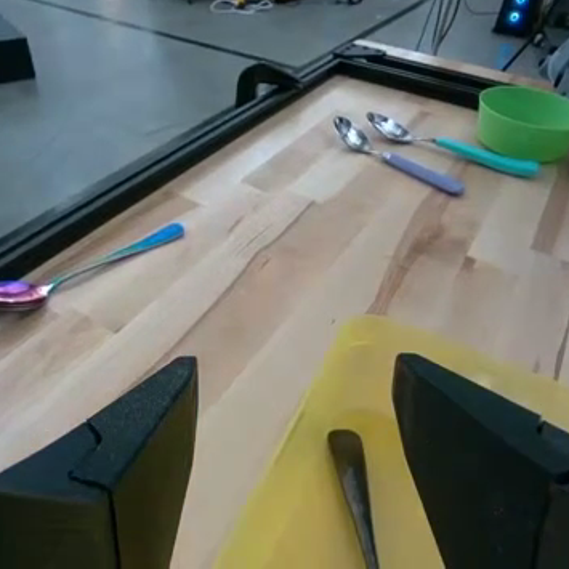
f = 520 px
How far must the arm move sideways so the gripper is aligned with the dark spoon at x=345, y=439?
A. right: 4 cm
B. left: 4 cm
Answer: A. right: 4 cm
How far off is the iridescent spoon at x=2, y=295 from the hand's fingertips?
A. 30 cm
B. 15 cm
Answer: A. 30 cm
How much higher or lower than the tool line is the yellow plate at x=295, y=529, as seen by the wrist camera?
A. up: 15 cm
B. down: 15 cm
Answer: B. down: 15 cm
